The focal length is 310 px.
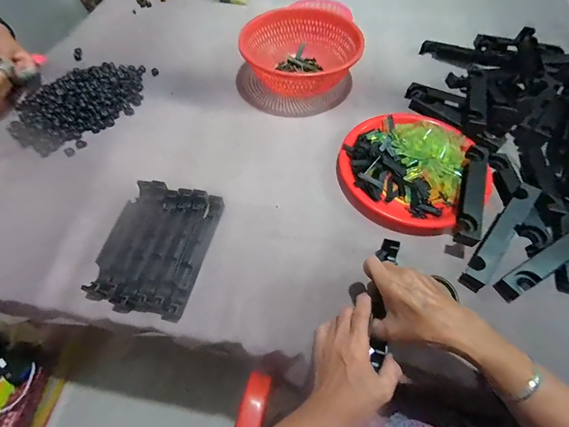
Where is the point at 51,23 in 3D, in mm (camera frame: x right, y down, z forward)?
(-1066, -868, 1407)

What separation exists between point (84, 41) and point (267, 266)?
794mm

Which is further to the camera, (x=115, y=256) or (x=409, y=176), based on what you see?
(x=409, y=176)

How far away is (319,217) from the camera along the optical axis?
53.9cm

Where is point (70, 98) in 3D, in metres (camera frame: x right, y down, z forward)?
(-0.461, -0.246, 0.662)

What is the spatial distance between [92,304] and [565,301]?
69.4cm

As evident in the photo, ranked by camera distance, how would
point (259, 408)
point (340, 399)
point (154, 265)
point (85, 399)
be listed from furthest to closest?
point (85, 399) → point (154, 265) → point (259, 408) → point (340, 399)

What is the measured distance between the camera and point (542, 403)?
30.8 cm

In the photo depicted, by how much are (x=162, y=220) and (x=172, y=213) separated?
20 mm

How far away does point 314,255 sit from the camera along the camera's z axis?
0.522 m

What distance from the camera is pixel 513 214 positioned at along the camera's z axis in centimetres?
48.7

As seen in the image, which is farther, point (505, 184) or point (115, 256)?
point (505, 184)

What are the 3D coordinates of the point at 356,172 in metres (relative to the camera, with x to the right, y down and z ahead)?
(0.132, -0.076, 0.568)

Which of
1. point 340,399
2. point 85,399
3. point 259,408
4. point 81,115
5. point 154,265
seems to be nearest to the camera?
point 340,399

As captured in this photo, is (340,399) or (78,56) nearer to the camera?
(340,399)

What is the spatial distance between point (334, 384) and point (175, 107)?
62.1 cm

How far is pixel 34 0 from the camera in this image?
4.415ft

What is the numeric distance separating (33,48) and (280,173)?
5.029 ft

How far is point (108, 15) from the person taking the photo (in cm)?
87.1

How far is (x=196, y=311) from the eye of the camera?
0.451 meters

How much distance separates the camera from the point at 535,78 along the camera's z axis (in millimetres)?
657

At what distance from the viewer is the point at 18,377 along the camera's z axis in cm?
76.7

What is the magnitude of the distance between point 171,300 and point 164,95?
1.581 feet
